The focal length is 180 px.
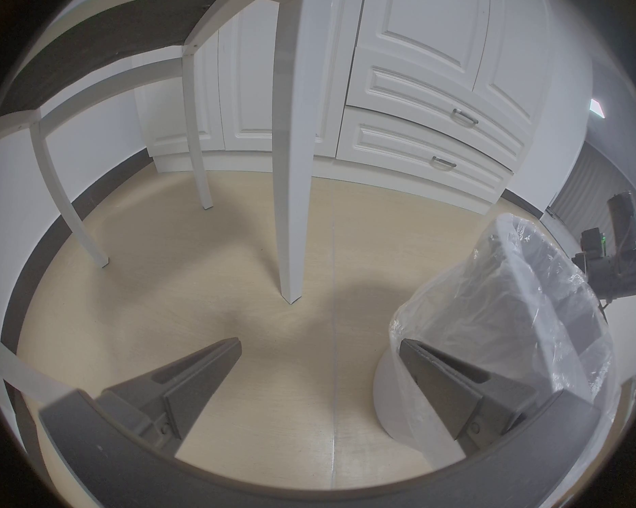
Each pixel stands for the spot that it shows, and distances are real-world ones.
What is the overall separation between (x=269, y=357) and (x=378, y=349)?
0.550ft

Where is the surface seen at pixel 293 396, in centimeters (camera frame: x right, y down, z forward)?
(-3.3, 19.2, 19.6)

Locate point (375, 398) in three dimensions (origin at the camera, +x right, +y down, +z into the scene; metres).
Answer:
(0.083, 0.207, 0.200)

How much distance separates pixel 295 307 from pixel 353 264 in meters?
0.15

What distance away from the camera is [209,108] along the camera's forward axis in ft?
1.38

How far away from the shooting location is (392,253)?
0.40 metres

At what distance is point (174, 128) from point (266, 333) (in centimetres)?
76.9

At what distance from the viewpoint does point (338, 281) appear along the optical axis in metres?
0.33

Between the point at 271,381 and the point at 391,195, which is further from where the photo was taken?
the point at 391,195

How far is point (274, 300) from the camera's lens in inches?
11.45

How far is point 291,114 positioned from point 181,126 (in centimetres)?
70.4

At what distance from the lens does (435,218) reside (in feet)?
1.81

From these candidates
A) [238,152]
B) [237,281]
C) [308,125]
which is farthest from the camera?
[238,152]

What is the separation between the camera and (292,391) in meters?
0.20

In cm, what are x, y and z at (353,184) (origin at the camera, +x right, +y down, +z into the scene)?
(13.1, -26.2, 63.2)

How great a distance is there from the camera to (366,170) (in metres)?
0.60

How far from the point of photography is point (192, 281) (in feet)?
0.95

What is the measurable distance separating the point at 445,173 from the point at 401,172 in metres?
0.18

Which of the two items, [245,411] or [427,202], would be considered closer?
[245,411]

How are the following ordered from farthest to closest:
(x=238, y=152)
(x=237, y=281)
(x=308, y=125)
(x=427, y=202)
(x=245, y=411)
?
1. (x=427, y=202)
2. (x=238, y=152)
3. (x=237, y=281)
4. (x=245, y=411)
5. (x=308, y=125)

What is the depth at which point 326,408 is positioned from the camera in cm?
18.9

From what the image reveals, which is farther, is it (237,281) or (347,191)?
(347,191)

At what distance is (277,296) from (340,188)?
0.45 m
